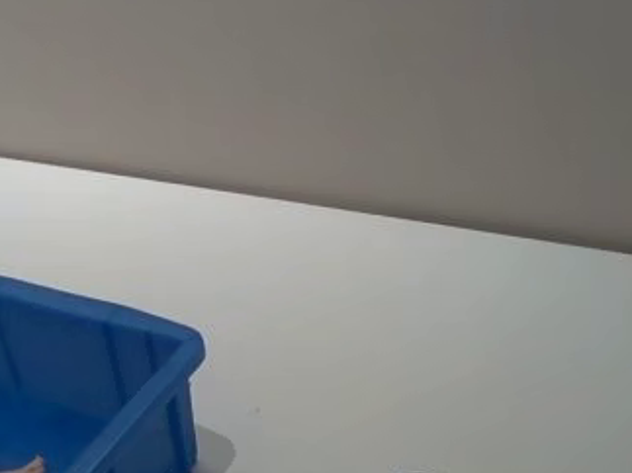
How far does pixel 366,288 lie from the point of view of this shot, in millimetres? About 493 millimetres from the camera.
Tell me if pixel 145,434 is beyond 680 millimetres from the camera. no
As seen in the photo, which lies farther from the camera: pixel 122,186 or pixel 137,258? That's pixel 122,186.
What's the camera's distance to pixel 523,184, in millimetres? Depth: 531 millimetres.
